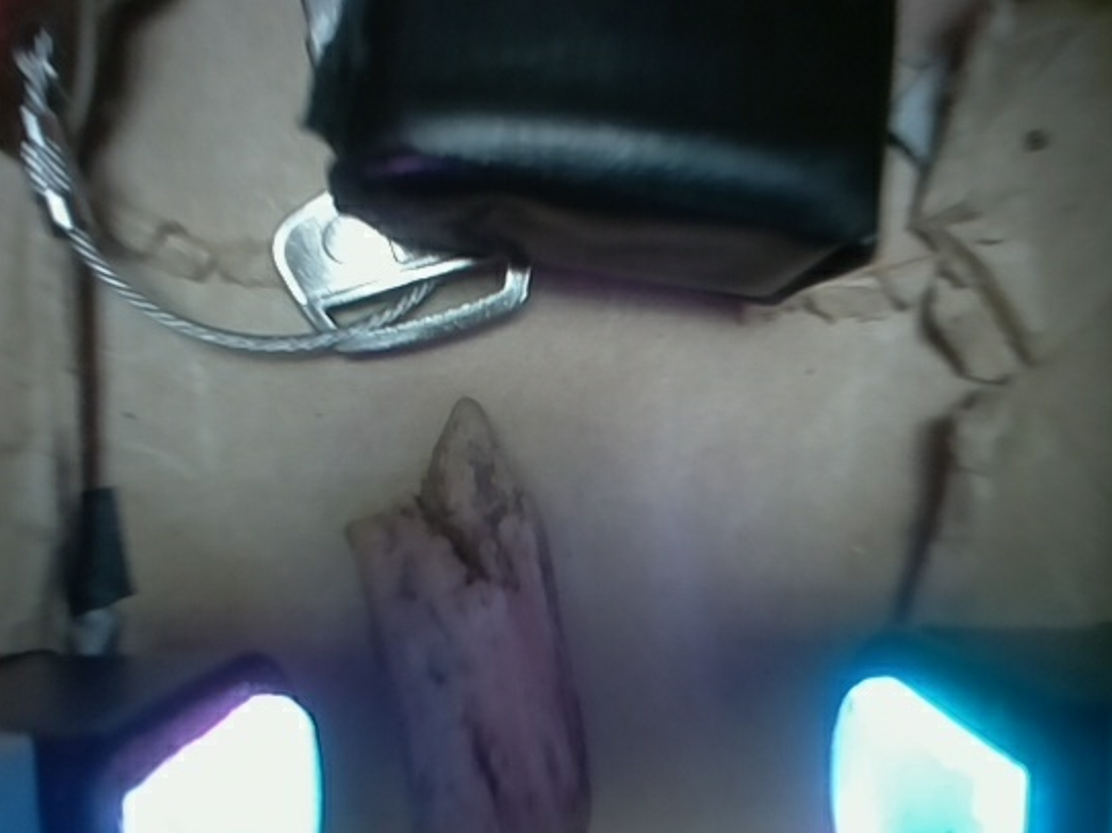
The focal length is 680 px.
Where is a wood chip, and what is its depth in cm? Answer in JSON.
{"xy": [472, 676], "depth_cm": 7.6}
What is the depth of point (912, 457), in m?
0.087
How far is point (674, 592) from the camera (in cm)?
8.8
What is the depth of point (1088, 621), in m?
0.090
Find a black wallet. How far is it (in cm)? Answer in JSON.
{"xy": [609, 103], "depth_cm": 5.3}
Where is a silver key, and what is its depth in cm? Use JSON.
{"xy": [383, 287], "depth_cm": 7.9}
